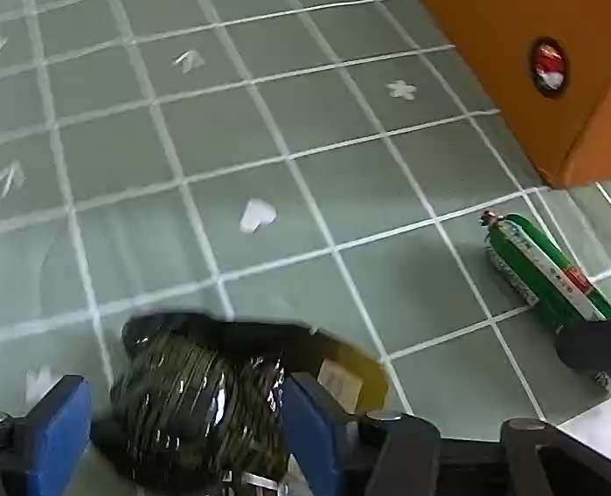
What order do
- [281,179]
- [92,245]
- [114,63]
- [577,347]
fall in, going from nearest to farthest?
[577,347] < [92,245] < [281,179] < [114,63]

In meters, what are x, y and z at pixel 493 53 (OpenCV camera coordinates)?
(0.095, -0.093, 0.300)

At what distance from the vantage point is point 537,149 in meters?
0.283

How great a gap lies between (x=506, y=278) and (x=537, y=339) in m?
0.027

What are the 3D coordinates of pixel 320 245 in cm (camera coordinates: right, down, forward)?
(0.6, -0.1, 25.3)

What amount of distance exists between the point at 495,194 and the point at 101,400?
0.603 ft

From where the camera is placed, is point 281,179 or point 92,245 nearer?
point 92,245

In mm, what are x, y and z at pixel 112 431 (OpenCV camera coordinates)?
(-55, 54, 179)

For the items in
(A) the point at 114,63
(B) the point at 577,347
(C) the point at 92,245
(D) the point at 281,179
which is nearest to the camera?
(B) the point at 577,347

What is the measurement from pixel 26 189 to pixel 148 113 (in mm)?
66

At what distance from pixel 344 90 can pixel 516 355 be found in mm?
147

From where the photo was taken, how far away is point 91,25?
0.315 metres

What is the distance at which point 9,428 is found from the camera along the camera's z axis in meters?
0.095

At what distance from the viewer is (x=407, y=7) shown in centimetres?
35.1

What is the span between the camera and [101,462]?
196 mm

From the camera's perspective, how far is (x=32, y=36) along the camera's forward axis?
30.7 centimetres

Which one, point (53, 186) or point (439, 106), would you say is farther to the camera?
point (439, 106)

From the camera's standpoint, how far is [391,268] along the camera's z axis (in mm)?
251

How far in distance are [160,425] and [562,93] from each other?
206mm

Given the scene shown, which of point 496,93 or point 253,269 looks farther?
point 496,93

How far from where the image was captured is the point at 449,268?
0.255m

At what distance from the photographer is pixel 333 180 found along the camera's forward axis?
0.895 feet

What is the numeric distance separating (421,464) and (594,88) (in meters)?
0.201
